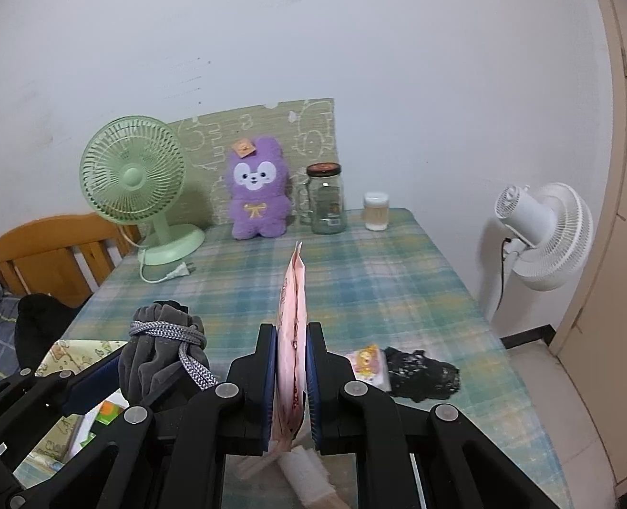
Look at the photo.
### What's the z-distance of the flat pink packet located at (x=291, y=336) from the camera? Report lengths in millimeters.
109 millimeters

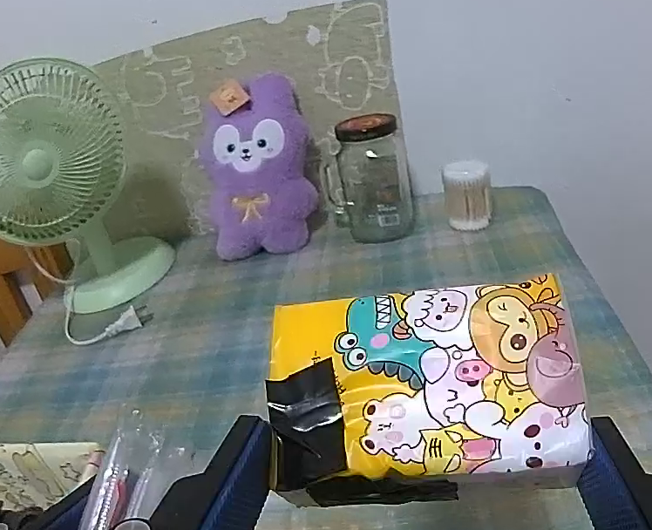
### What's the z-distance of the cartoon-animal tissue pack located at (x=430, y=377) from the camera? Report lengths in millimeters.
117 millimeters

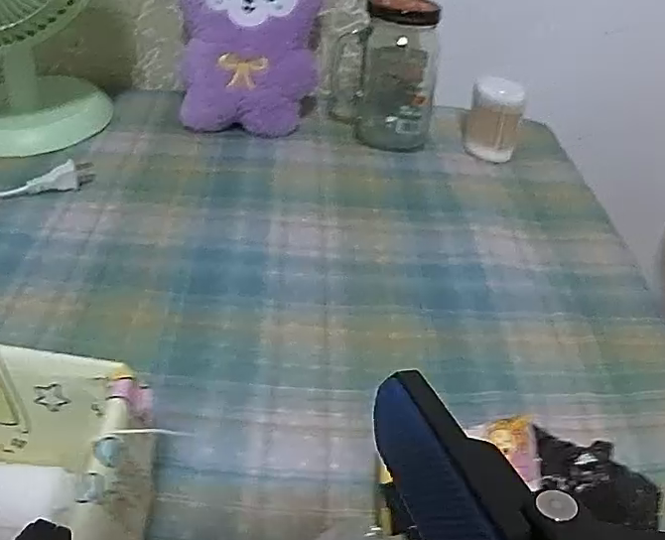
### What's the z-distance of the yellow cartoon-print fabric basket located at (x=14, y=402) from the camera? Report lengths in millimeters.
220 millimeters

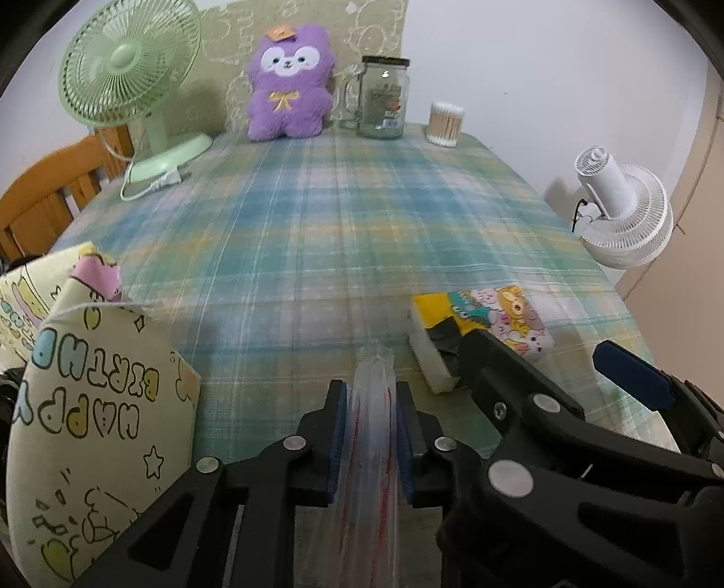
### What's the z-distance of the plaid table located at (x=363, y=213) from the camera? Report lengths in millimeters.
247 millimeters

